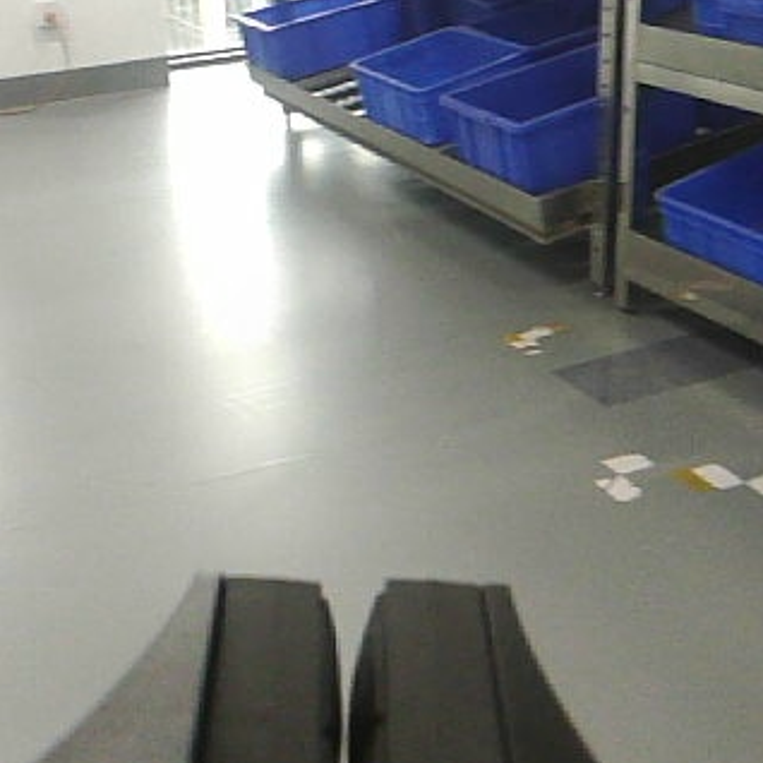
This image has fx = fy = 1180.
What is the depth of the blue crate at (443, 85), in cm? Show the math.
Actual size: about 39.2 cm
Opposite edges: (369, 113), (526, 55)
Size in pixels = sqrt((526 - 369)^2 + (113 - 55)^2) = 167 px
Depth = focal length * actual size / size in pixels = 1180 * 39.2 / 167 = 277.0 cm
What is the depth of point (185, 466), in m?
1.944
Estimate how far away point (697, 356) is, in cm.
217.8
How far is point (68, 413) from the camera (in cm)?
213.0
